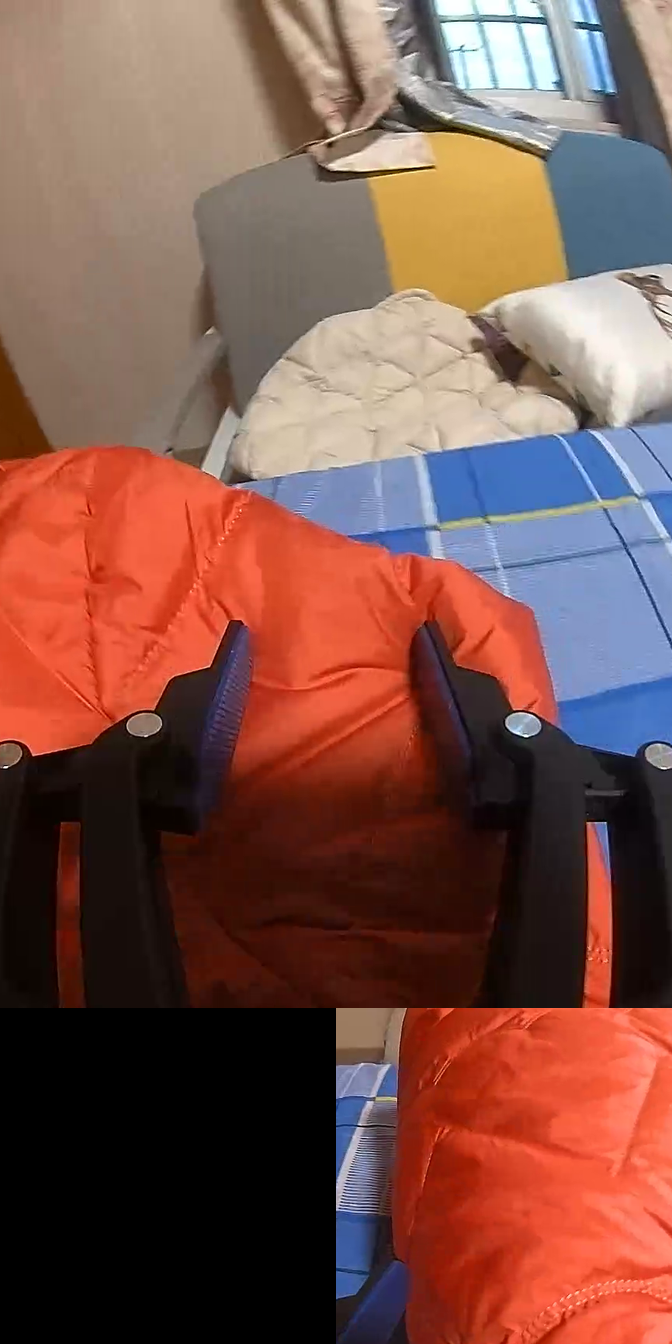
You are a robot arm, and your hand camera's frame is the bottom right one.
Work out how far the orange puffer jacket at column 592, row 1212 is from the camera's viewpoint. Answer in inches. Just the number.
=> 3.9
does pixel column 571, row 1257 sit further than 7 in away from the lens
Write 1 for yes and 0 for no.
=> 0
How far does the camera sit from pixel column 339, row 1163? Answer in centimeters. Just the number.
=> 31.5
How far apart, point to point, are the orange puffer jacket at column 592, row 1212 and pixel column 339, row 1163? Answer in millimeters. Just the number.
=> 277
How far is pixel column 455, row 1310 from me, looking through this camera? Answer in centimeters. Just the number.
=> 9.7
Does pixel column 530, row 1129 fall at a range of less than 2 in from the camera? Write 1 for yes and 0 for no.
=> 0
